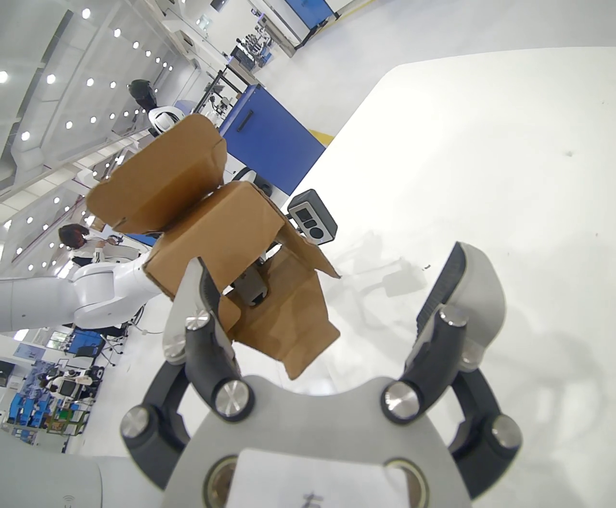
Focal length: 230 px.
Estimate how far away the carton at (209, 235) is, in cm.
13.8
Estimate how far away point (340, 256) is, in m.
0.436
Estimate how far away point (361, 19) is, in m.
3.492
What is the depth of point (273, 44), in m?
5.319
